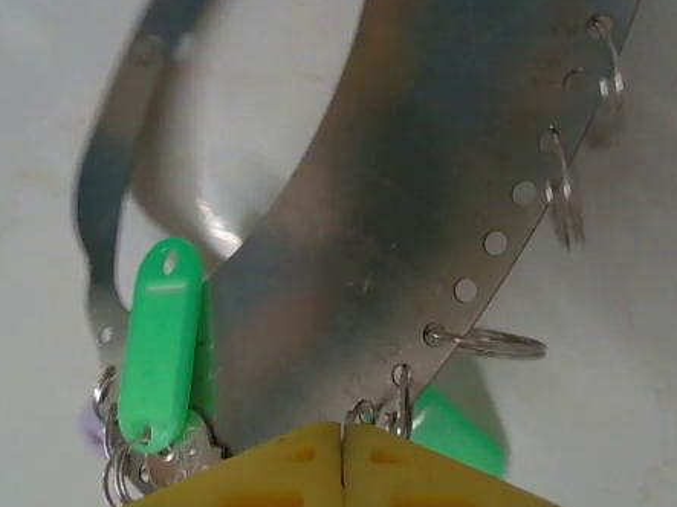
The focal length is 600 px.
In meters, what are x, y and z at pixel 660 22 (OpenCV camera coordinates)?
(0.068, -0.049, 0.125)

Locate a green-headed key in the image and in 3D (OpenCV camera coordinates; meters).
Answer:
(159, 347), at (-0.040, 0.021, 0.134)

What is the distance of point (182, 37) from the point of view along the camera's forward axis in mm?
158

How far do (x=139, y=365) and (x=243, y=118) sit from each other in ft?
0.224

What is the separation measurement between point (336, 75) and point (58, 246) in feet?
0.341

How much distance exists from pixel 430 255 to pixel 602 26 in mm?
48

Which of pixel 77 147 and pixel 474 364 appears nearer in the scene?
pixel 474 364

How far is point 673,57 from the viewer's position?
0.413 ft

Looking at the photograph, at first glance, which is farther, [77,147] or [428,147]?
[77,147]

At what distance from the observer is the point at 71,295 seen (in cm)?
19.0

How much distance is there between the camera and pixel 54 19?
169 mm

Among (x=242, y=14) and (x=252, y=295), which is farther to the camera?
(x=242, y=14)

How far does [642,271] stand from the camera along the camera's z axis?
137 millimetres

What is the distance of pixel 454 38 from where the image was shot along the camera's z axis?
0.109 meters

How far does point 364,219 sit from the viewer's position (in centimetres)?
11.5

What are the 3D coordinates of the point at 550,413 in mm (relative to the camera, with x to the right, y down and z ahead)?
(53, 40, 151)

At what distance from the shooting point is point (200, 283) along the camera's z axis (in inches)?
5.39

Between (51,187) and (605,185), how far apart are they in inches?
6.14
